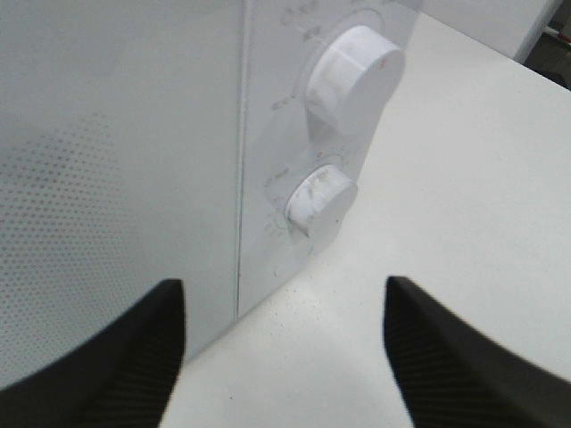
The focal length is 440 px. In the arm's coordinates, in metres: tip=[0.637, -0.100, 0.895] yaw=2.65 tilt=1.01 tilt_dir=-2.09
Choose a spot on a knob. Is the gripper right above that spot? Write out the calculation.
Knob: pixel (355, 76)
Spot straight below the gripper: (260, 426)
Error right in the image ≈ 0.026 m
Error up in the image ≈ 0.089 m
Image right, in the arm's axes = (cos(yaw), sin(yaw)) = (cos(2.65), sin(2.65)) = (-0.882, 0.472)
Image up, in the arm's axes = (-sin(yaw), cos(yaw)) = (-0.472, -0.882)
Move = error right × image right + error up × image up = 0.026 × (-0.882, 0.472) + 0.089 × (-0.472, -0.882) = (-0.065, -0.066) m
Target = tip + move = (0.637, -0.100) + (-0.065, -0.066) = (0.572, -0.166) m
Length of the move = √((-0.065)² + (-0.066)²) = 0.093 m
Lined up (within 0.02 m)? 0.093 ≥ 0.02, so no
